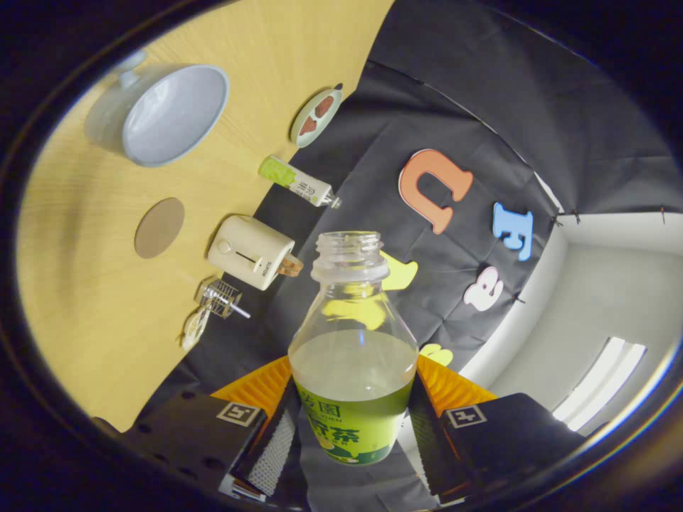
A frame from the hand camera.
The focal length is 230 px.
Please tell me the depth of pixel column 460, row 343 as seen from the camera. In inches, please. Round it. Format: JSON
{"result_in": 40}
what depth is pixel column 427, row 385 at
In inches, please. Round it. Format: JSON
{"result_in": 4}
What is the depth value of pixel column 382, row 426 in inches? Round it. Format: JSON
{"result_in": 3}
distance from pixel column 460, row 343 to pixel column 334, row 375 in inches? Round it. Format: JSON
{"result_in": 48}
Estimate the true distance between pixel column 427, row 385 and pixel column 532, row 354. In inches, please. Round it. Format: JSON
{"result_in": 60}
Range to pixel column 532, row 354 in inches? Round it. Format: JSON
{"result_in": 36}
Measure pixel column 329, row 364 to pixel column 422, row 213, straight line. In inches, please. Round it. Format: JSON
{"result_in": 32}
